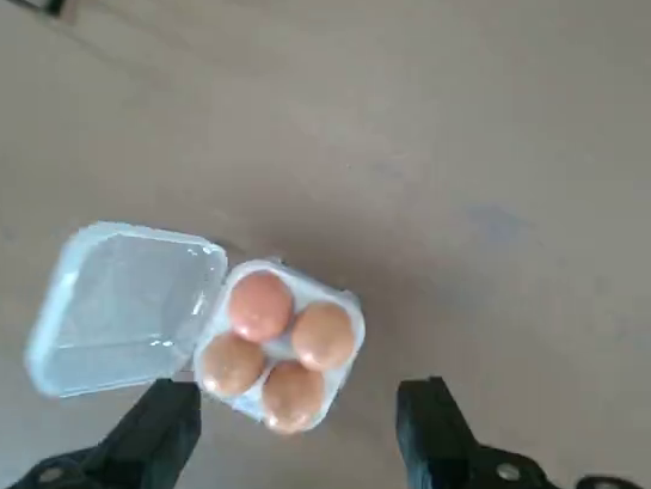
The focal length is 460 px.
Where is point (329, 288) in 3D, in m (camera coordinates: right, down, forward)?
(0.003, 0.031, 0.321)

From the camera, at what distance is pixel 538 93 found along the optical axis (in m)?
0.314

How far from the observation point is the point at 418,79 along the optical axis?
320 millimetres

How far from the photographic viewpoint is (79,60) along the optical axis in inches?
13.32

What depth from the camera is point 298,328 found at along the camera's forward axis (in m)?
0.309

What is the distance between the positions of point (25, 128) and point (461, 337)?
14.27 inches

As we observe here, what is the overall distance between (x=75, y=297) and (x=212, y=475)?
20.7cm

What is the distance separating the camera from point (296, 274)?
1.044ft

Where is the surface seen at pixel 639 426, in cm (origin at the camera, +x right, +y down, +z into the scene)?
(23.3, 13.5, 33.7)

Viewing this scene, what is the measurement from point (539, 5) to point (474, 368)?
0.258m

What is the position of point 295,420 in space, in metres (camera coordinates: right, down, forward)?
(-0.019, 0.115, 0.302)

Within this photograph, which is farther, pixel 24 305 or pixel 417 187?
pixel 24 305

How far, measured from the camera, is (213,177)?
341 mm

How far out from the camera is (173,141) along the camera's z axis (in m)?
0.340

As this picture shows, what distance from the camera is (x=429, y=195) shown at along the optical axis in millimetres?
329

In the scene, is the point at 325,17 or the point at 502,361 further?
the point at 502,361

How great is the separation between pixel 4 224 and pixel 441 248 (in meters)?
0.335

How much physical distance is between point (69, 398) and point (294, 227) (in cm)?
23.1

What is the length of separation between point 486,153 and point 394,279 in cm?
11.0

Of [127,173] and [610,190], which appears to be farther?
[127,173]

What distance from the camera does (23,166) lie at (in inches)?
13.86
